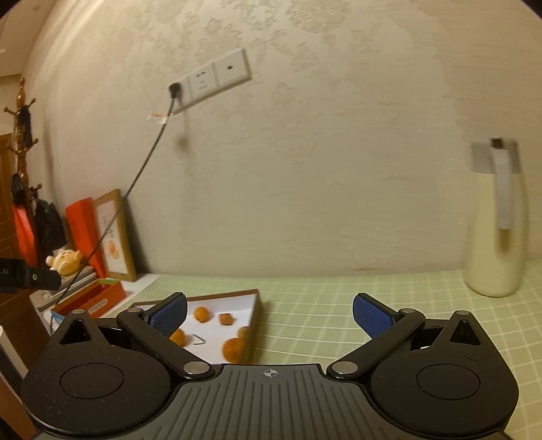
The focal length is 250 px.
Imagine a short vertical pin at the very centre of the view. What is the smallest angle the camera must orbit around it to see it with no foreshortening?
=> 14 degrees
